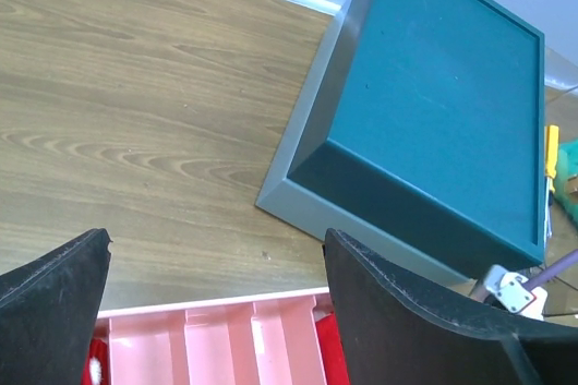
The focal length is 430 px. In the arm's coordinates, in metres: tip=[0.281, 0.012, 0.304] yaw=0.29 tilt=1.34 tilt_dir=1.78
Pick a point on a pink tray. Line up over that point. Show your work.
Pink tray: at (225, 369)
Spot straight below the gripper: (130, 325)
Error right in the image ≈ 0.099 m
Error up in the image ≈ -0.029 m
Image right, in the arm's axes = (cos(yaw), sin(yaw)) = (cos(0.29), sin(0.29)) = (0.958, 0.286)
Image up, in the arm's axes = (-sin(yaw), cos(yaw)) = (-0.286, 0.958)
Move = error right · image right + error up · image up = 0.099 · (0.958, 0.286) + (-0.029) · (-0.286, 0.958) = (0.103, 0.001) m
New position = tip + move = (0.281, 0.012) + (0.103, 0.001) = (0.384, 0.013) m
Length of the move = √(0.103² + 0.001²) = 0.103 m
Lined up before moving (within 0.02 m)? 0.103 ≥ 0.02, so no
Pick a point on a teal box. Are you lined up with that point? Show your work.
Teal box: at (419, 141)
Spot straight below the gripper: (130, 325)
Error right in the image ≈ 0.229 m
Error up in the image ≈ 0.155 m
Image right, in the arm's axes = (cos(yaw), sin(yaw)) = (cos(0.29), sin(0.29)) = (0.958, 0.286)
Image up, in the arm's axes = (-sin(yaw), cos(yaw)) = (-0.286, 0.958)
Move = error right · image right + error up · image up = 0.229 · (0.958, 0.286) + 0.155 · (-0.286, 0.958) = (0.175, 0.214) m
New position = tip + move = (0.281, 0.012) + (0.175, 0.214) = (0.456, 0.226) m
Length of the move = √(0.175² + 0.214²) = 0.276 m
Lined up (within 0.02 m)? 0.276 ≥ 0.02, so no
